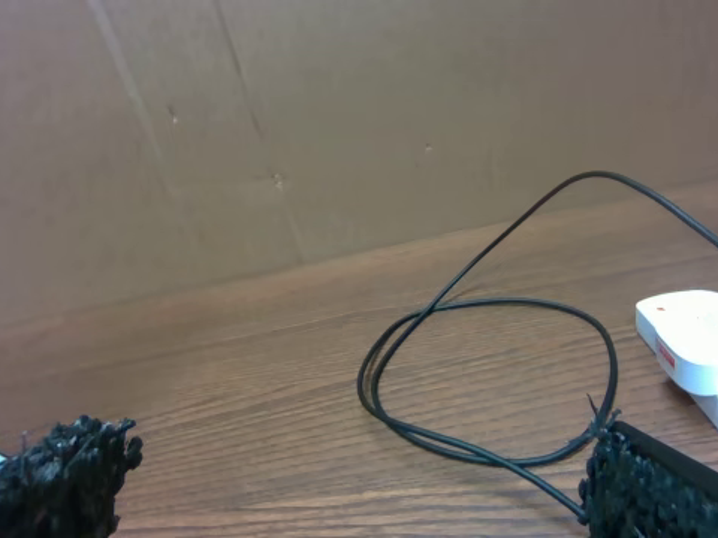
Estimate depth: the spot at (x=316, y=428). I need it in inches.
~14.6 inches
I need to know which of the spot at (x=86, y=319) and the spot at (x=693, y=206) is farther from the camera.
The spot at (x=86, y=319)
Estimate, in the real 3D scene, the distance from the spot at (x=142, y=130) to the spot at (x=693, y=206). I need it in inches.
~25.5 inches
